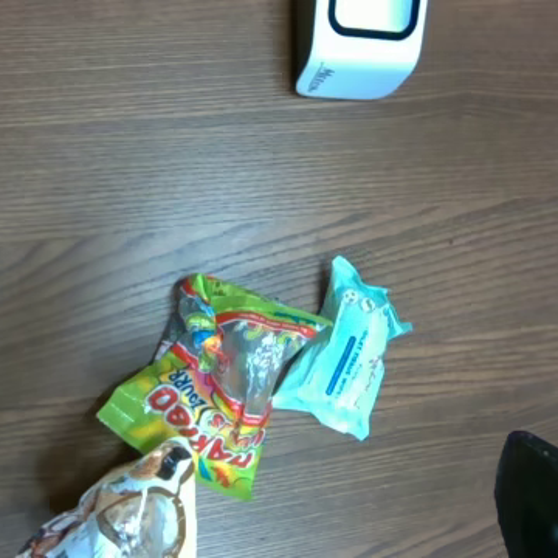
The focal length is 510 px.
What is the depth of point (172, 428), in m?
0.366
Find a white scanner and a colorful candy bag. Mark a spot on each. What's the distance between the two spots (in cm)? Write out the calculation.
White scanner: pixel (358, 36), depth ≈ 37.3 cm
Colorful candy bag: pixel (197, 396), depth ≈ 36.8 cm
Difference across the image ≈ 29.2 cm
Depth difference = 37.3 - 36.8 = 0.5 cm
Total distance = √(difference across the image² + depth difference²) = √(29.2² + 0.5²) = 29.2 cm
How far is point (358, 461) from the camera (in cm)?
43.2
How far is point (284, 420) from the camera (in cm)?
42.1
